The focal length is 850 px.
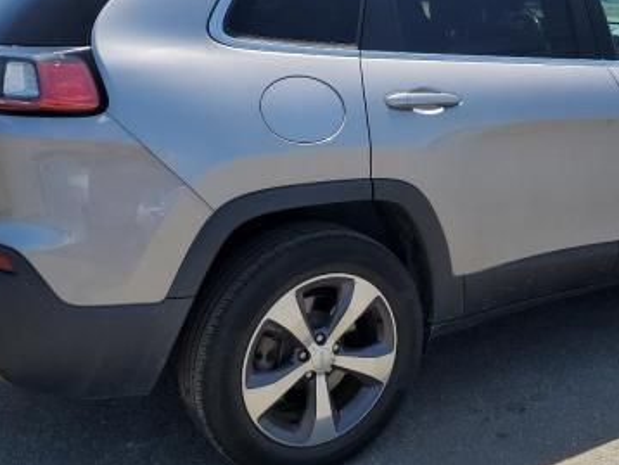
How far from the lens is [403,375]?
2872mm

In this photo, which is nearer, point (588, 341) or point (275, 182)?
point (275, 182)

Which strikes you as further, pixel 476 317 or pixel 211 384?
pixel 476 317

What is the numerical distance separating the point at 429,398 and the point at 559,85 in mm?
1253

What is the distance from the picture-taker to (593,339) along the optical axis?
367 cm

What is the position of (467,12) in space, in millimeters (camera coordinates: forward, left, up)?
(2883, -547, 762)

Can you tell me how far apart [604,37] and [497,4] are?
1.60ft

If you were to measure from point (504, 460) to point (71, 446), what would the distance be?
1.43 meters

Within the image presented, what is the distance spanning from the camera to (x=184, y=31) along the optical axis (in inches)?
95.0

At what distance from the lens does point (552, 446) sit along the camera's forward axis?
290 cm

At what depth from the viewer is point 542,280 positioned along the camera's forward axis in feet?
10.2

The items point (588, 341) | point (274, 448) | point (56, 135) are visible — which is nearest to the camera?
point (56, 135)

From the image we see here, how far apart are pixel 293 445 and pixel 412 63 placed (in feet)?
4.10

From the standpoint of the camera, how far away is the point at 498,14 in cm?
295

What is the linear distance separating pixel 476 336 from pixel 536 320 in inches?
13.4

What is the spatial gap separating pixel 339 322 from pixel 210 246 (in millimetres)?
508

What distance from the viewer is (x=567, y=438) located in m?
2.94

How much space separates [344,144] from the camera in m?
2.52

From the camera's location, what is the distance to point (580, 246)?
3.13m

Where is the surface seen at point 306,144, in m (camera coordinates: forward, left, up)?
(2.46, 0.01, 0.25)

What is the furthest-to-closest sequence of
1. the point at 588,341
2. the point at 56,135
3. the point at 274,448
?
the point at 588,341, the point at 274,448, the point at 56,135

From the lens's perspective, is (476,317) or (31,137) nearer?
(31,137)

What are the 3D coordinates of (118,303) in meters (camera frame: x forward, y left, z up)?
(2.40, 0.51, -0.19)
